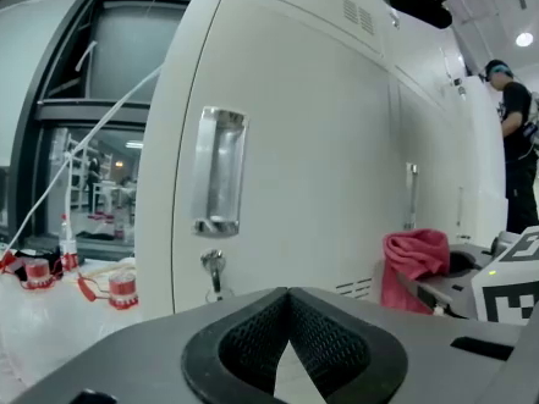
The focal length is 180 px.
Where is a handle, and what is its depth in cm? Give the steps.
Position in the image: (219, 171)
Opposite edges: (193, 170), (240, 174)
Span in the image = √((240 - 193)² + (174 - 170)²) = 47 px
Real span ≈ 4.0 cm
Depth = focal length · real span / span in the image = 180 · 4.0 / 47 = 15.3 cm
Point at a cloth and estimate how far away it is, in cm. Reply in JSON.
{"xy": [416, 266], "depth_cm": 16.2}
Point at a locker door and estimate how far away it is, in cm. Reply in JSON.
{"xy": [303, 120], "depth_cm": 18.2}
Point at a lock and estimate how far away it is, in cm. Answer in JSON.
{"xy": [212, 269], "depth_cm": 14.7}
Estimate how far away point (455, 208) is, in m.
0.364
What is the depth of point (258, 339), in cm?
7.5
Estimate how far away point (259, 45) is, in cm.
15.9
